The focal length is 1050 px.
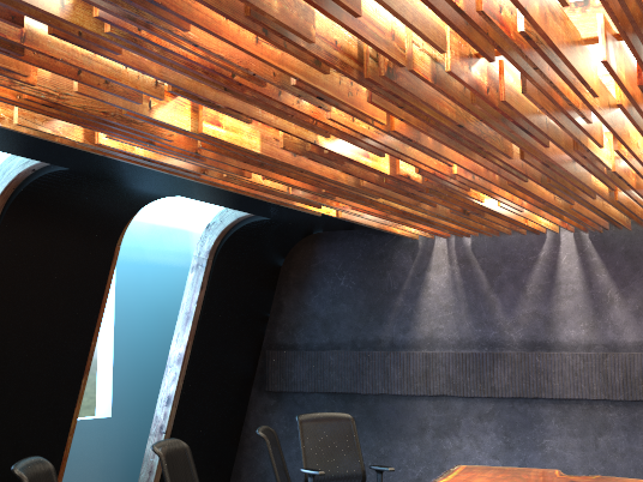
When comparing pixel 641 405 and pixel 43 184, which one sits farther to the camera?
pixel 641 405

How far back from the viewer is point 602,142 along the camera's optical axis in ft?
20.7

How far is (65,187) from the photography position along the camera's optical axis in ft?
26.4

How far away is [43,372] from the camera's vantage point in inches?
342

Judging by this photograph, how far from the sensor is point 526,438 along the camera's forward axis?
10.9m

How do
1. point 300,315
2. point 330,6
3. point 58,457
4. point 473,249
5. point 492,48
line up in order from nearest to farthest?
point 330,6, point 492,48, point 58,457, point 473,249, point 300,315

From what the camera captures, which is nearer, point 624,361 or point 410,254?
point 624,361

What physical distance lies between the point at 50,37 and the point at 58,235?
14.6 feet

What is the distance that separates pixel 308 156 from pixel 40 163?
2.26 meters

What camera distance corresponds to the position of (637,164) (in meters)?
7.13

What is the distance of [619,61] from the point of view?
185 inches

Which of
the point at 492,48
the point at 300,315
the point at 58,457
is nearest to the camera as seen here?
the point at 492,48

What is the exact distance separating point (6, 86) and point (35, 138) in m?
1.83

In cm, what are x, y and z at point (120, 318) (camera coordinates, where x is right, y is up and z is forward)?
(-216, -83, 1131)

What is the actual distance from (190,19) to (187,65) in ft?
2.20

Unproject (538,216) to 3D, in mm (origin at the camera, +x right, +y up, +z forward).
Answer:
(2009, 243, 10025)

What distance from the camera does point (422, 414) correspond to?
11391 mm

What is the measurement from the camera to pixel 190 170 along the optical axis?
275 inches

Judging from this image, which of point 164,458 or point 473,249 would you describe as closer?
point 164,458

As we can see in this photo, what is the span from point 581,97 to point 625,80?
0.25 metres

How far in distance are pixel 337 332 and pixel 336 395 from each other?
669 millimetres

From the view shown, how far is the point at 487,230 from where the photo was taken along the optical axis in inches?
423

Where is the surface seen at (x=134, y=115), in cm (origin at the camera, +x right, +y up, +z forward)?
(-97, 65, 537)
